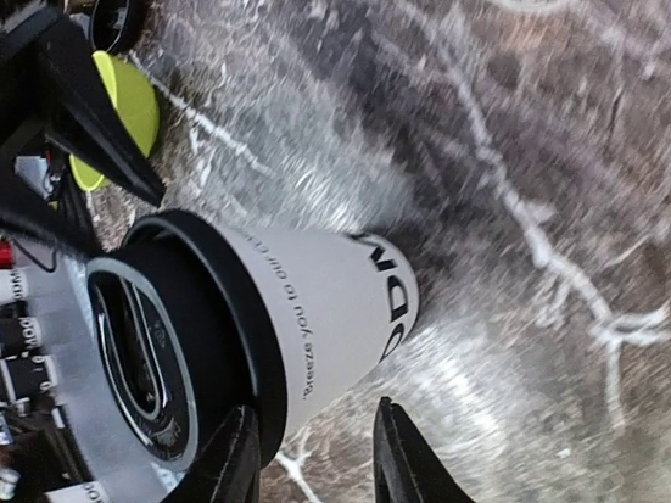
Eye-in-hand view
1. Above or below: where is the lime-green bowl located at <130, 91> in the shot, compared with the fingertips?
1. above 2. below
1. above
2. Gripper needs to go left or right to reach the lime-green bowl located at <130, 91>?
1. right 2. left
2. left
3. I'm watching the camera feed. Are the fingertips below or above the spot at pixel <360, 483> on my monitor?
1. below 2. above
2. above
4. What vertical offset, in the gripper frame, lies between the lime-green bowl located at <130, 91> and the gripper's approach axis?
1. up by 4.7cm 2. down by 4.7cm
1. up by 4.7cm
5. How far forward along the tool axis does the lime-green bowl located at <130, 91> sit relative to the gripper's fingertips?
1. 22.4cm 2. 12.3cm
1. 22.4cm
